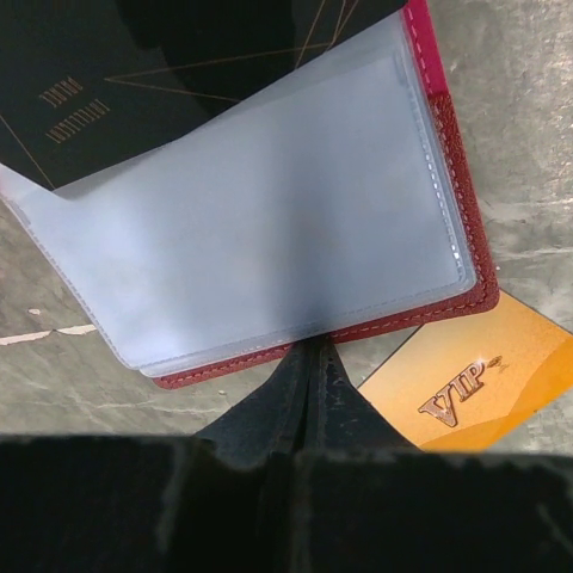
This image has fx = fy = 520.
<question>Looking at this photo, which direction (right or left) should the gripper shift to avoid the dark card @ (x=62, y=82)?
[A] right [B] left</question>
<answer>[A] right</answer>
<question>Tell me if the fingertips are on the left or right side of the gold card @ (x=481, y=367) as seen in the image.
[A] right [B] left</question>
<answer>[B] left</answer>
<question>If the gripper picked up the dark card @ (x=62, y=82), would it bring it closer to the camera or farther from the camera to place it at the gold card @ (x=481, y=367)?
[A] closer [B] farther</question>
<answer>[B] farther</answer>
